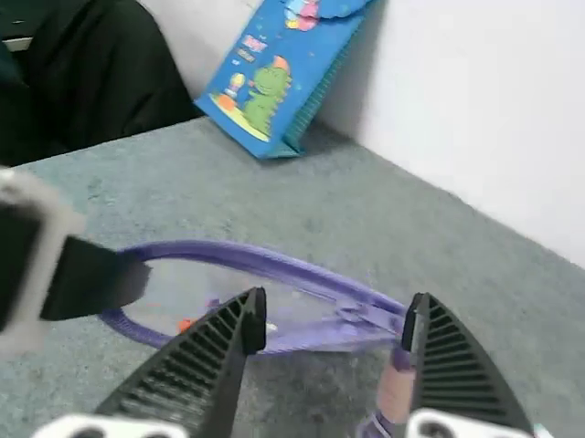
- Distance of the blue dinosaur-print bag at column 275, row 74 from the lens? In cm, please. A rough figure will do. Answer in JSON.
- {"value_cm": 57}
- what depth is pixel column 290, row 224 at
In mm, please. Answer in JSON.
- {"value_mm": 455}
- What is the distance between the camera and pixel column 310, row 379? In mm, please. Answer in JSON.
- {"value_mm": 318}
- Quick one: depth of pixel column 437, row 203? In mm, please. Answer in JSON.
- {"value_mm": 503}
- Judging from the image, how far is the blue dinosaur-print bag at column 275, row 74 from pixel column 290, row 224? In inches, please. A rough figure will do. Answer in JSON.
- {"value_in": 9}
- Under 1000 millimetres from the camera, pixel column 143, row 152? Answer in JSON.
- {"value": true}
